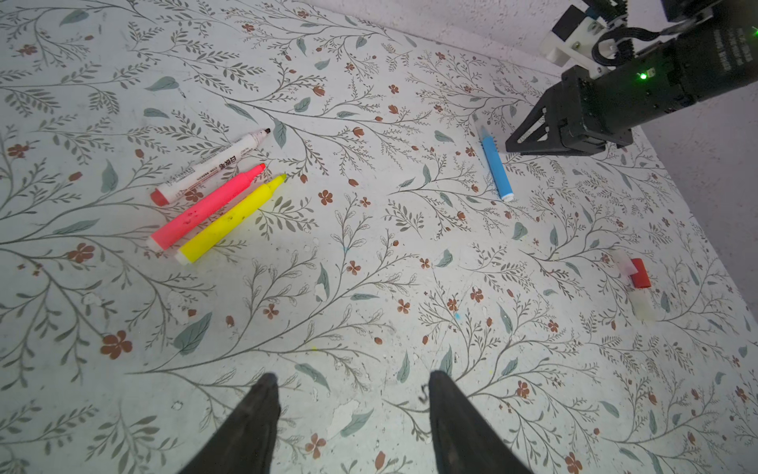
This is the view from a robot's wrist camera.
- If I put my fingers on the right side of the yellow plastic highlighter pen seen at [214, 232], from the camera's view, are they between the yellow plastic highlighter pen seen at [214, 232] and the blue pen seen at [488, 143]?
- yes
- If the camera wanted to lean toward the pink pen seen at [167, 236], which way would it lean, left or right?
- left
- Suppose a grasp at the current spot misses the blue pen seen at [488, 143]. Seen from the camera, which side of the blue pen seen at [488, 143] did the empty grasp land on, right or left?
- left
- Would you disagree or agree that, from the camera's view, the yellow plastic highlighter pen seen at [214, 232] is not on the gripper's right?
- agree
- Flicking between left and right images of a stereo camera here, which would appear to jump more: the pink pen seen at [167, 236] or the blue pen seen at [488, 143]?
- the pink pen
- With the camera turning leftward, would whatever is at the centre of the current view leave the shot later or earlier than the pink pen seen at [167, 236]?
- earlier
